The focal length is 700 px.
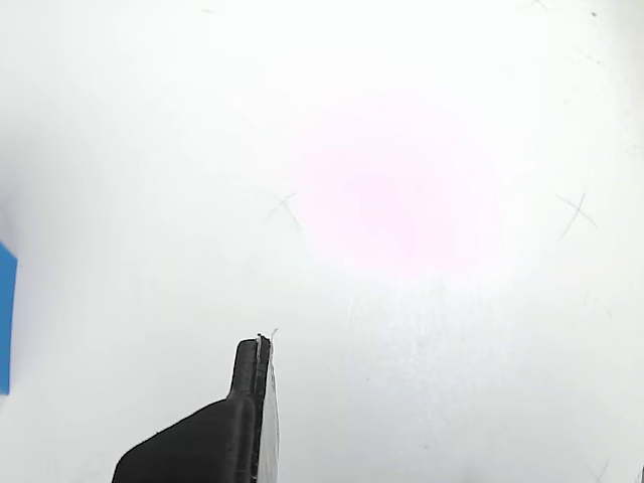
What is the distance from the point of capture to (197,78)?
0.300 meters

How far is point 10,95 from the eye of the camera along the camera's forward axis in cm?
29.6

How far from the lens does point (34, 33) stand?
1.012ft

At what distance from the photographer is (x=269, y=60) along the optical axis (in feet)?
0.994

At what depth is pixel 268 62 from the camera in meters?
0.302

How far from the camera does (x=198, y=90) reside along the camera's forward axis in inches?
11.64

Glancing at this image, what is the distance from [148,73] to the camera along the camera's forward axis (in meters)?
0.298

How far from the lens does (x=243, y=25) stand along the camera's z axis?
31.1 cm

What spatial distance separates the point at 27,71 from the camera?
11.81 inches

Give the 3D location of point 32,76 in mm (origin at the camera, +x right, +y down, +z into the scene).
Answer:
(-151, -82, 299)
